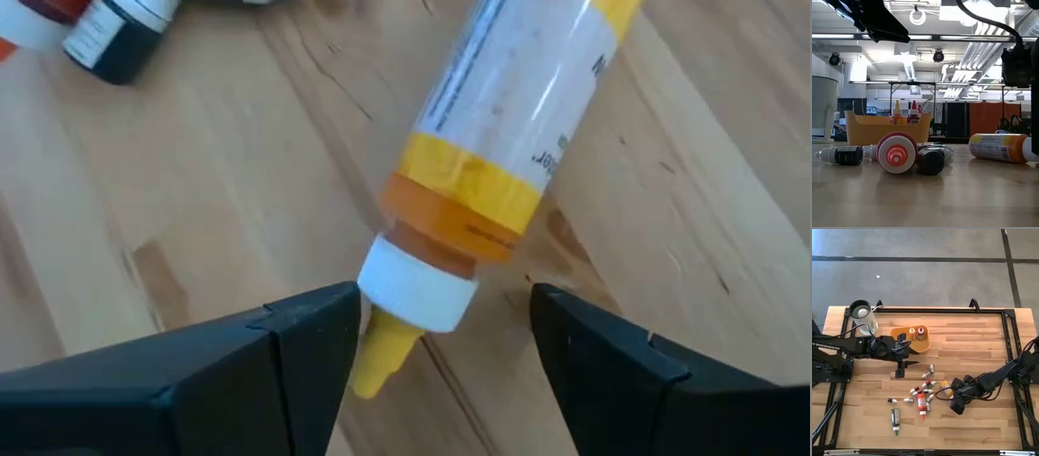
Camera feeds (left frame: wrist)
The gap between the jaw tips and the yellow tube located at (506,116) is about 50 millimeters.
